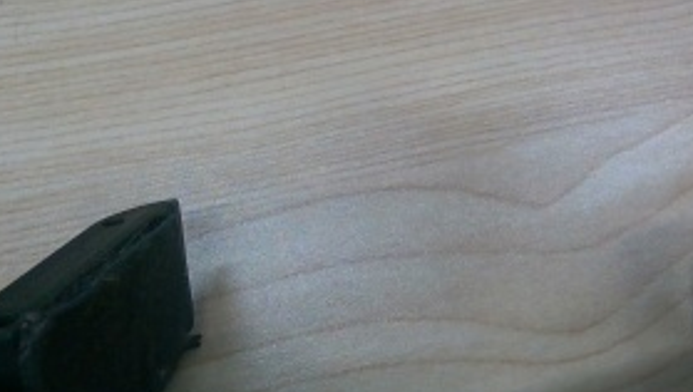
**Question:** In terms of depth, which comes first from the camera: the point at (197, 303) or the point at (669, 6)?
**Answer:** The point at (197, 303).

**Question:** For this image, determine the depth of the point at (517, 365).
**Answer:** 12.4 cm.

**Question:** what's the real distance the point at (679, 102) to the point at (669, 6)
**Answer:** 3.7 cm.

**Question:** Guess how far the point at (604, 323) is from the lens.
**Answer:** 12.6 cm.

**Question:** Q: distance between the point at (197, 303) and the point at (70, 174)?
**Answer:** 5.2 cm.

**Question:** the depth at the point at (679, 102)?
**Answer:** 15.0 cm.

